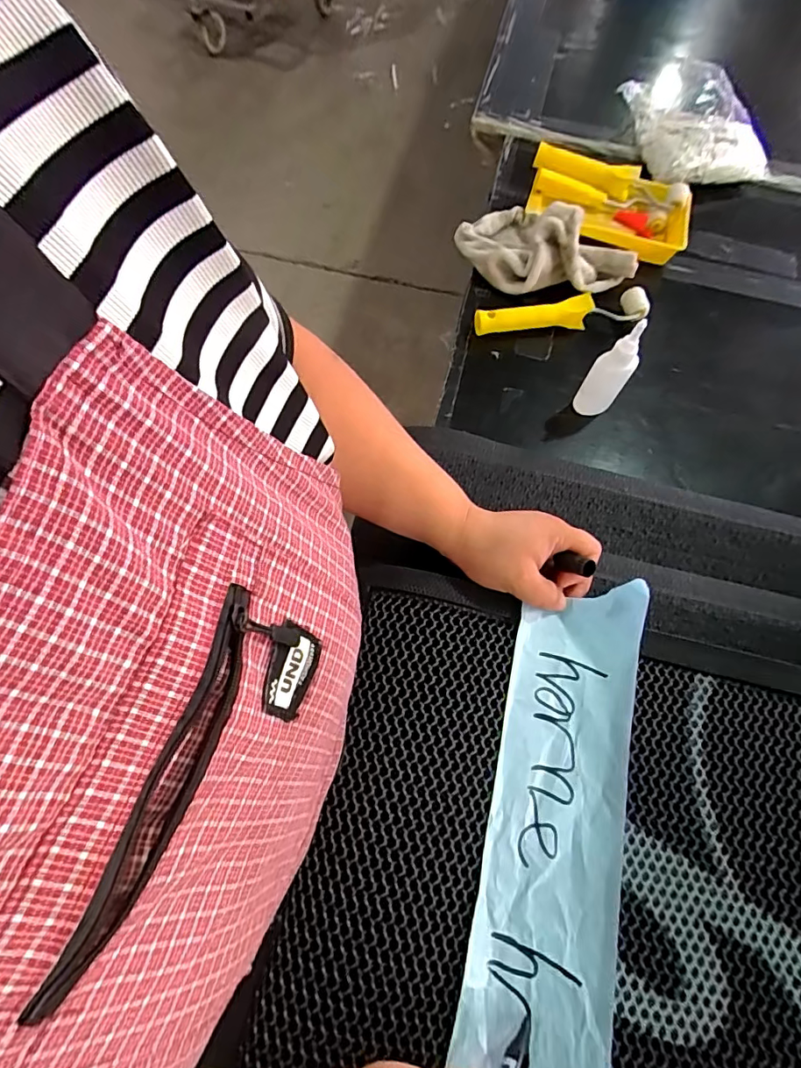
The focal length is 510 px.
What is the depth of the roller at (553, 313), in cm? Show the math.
Edge pixels: (473, 327), (650, 302)
Physical span ≈ 20.5 cm
Span in pixels = √((650 - 473)² + (327 - 302)²) = 179 px
Depth = focal length × physical span / span in pixels = 510 × 20.5 / 179 = 58.4 cm
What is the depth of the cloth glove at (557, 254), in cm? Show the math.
Edge pixels: (463, 257), (633, 252)
Physical span ≈ 19.8 cm
Span in pixels = √((633 - 463)² + (257 - 252)²) = 170 px
Depth = focal length × physical span / span in pixels = 510 × 19.8 / 170 = 59.4 cm
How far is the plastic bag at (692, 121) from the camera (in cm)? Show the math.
Edge pixels: (672, 59), (726, 185)
Physical span ≈ 18.3 cm
Span in pixels = √((726 - 672)² + (185 - 59)²) = 137 px
Depth = focal length × physical span / span in pixels = 510 × 18.3 / 137 = 68.1 cm
